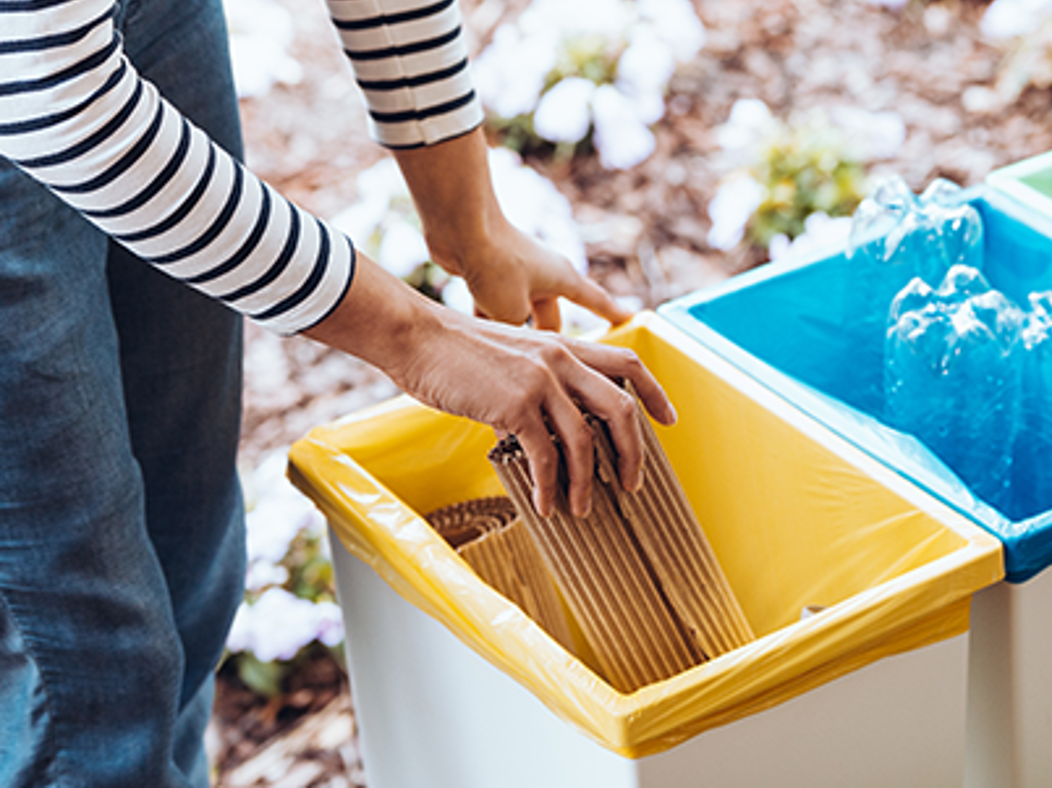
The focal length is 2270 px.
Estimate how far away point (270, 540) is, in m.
1.919
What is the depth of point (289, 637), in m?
1.849
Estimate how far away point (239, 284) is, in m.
1.217
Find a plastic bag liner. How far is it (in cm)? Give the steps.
Position in the image: (741, 509)
Edges: (291, 477), (993, 582)
Size in the image = √((993 − 291)² + (582 − 477)²) = 710 px
Real size ≈ 43.0 cm
Depth = focal length × real size ÷ size in the image = 2270 × 43.0 ÷ 710 = 137.5 cm
